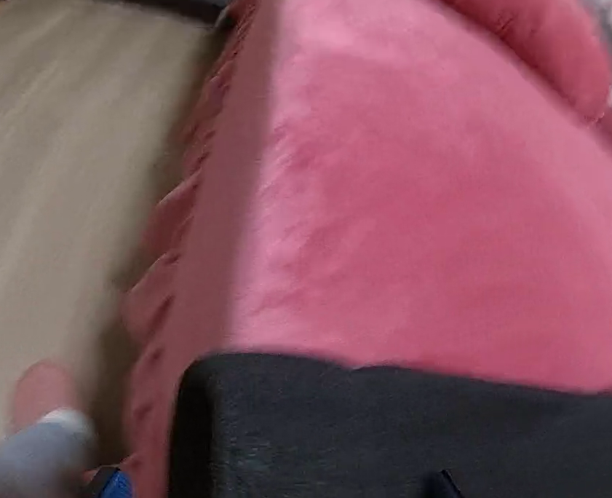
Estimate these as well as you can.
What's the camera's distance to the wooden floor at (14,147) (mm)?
roughly 747 mm
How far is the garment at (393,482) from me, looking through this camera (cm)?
roughly 11.3 cm
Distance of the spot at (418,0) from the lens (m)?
roughly 0.832 m
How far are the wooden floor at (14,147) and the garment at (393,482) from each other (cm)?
roughly 91.7 cm
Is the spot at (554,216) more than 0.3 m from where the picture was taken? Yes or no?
yes
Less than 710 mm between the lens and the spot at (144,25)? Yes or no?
no
